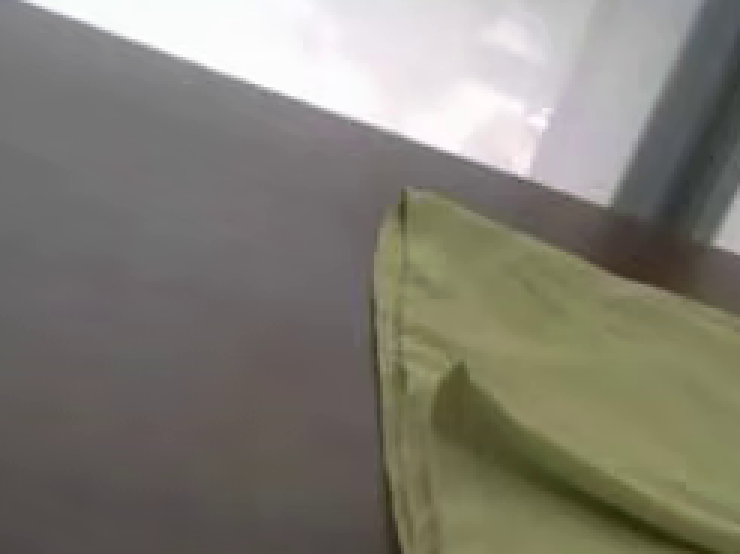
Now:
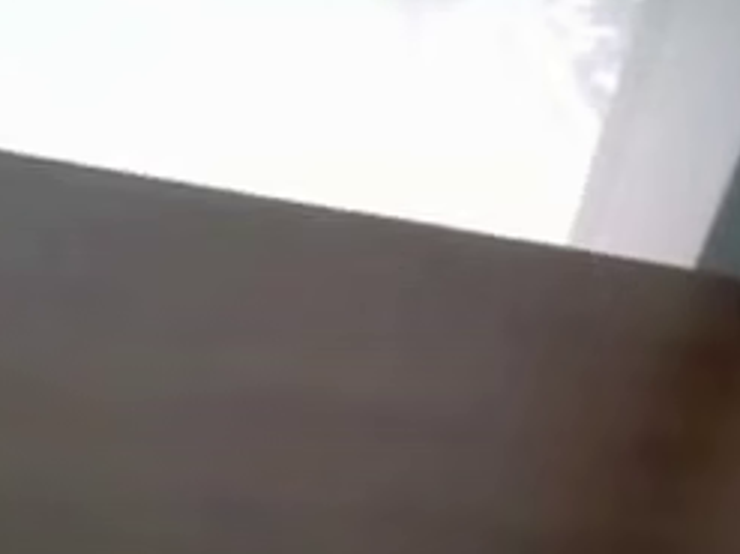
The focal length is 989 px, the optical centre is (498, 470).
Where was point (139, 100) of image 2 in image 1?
[178, 33]
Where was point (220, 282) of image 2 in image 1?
[239, 122]
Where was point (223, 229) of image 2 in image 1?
[243, 97]
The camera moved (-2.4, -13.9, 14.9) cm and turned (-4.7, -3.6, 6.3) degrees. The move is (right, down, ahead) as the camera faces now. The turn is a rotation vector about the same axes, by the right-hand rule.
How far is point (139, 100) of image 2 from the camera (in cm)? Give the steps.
In image 1: (178, 33)
Lens distortion: small
Without the rotation = (178, 33) rotated by (4.7, 3.6, -6.3) degrees = (183, -22)
Parallax in y = -22 - 100 = -122 px
Pixels from centre = -22 - 470 = -492 px
Depth = (focal length × move down - pixels from centre × move ahead) / parallax = (989 × (-13.9) - (-492) × 14.9) / (-122) = (-13747.1 - (-7330.8)) / (-122) = -6416.3 / (-122) = 52.6 cm
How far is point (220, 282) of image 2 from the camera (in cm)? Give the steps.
In image 1: (239, 122)
Lens distortion: small
Without the rotation = (239, 122) rotated by (4.7, 3.6, -6.3) degrees = (256, 63)
Parallax in y = 63 - 282 = -219 px
Pixels from centre = 63 - 470 = -407 px
Depth = (focal length × move down - pixels from centre × move ahead) / parallax = (989 × (-13.9) - (-407) × 14.9) / (-219) = (-13747.1 - (-6064.3)) / (-219) = -7682.8 / (-219) = 35.1 cm
